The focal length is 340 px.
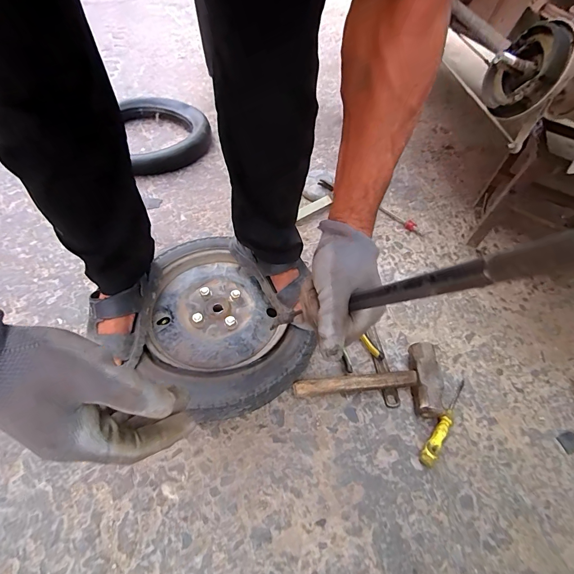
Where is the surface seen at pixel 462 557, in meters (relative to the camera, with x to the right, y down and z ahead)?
(0.283, 0.435, 0.550)

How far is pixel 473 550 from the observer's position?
0.555m

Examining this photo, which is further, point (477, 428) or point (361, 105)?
point (477, 428)

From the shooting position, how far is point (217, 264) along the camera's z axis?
81.9 cm

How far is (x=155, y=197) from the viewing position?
1.033 m

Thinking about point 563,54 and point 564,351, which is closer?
point 563,54

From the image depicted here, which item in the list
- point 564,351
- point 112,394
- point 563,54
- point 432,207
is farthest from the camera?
point 432,207

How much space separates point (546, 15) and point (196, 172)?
0.924 meters

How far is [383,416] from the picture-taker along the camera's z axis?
26.59 inches

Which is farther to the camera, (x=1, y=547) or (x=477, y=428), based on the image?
(x=477, y=428)

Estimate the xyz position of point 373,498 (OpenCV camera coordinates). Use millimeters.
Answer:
(148, 363, 586)

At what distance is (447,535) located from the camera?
1.857 feet

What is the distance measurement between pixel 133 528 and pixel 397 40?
72.9 cm

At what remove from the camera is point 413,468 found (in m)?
0.620

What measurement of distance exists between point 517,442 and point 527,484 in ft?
0.236

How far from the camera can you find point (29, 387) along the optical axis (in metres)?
0.199

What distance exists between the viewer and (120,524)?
21.56 inches

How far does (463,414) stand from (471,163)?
945 mm

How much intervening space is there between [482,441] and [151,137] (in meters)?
1.354

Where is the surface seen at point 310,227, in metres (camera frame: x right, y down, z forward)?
(0.067, -0.172, 0.984)

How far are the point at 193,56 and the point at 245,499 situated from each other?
186.0 cm

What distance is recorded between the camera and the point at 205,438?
2.071ft

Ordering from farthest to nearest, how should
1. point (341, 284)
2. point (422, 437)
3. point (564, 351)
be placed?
point (564, 351) > point (422, 437) > point (341, 284)
